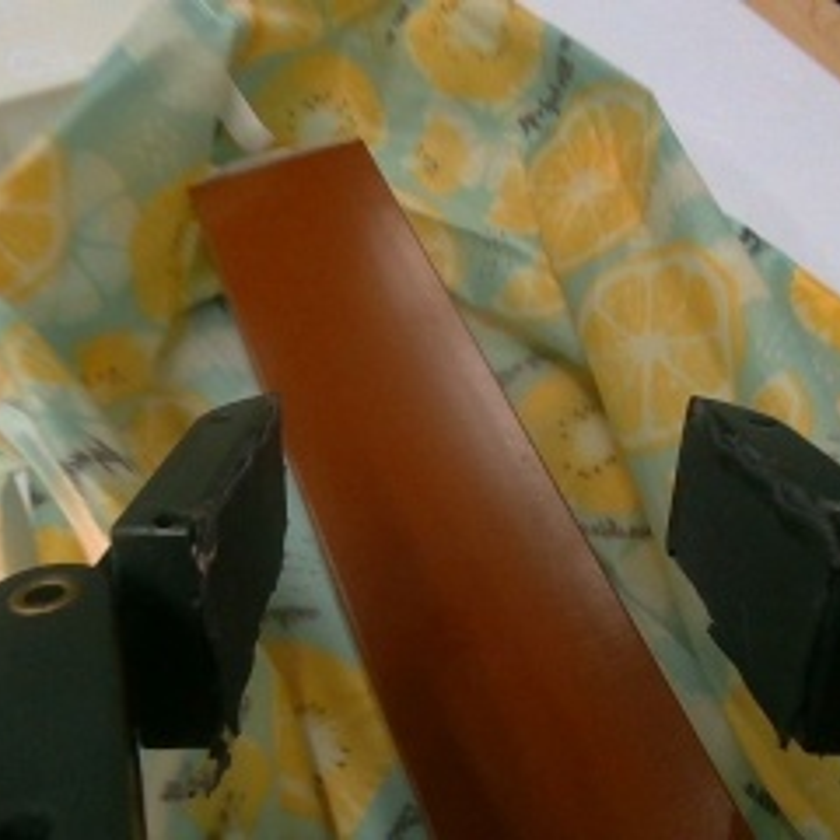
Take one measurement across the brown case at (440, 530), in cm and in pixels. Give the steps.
Real size: about 4.7 cm
Edges: (339, 587), (544, 472)
Apparent size = sqrt((544 - 339)^2 + (587 - 472)^2) = 235 px
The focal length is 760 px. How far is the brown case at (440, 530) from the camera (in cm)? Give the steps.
Depth = focal length * real size / apparent size = 760 * 4.7 / 235 = 15.2 cm
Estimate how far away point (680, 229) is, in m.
0.173
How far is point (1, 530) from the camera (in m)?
0.188
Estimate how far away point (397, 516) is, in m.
0.150
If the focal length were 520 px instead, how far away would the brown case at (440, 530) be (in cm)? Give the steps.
Depth = focal length * real size / apparent size = 520 * 4.7 / 235 = 10.4 cm
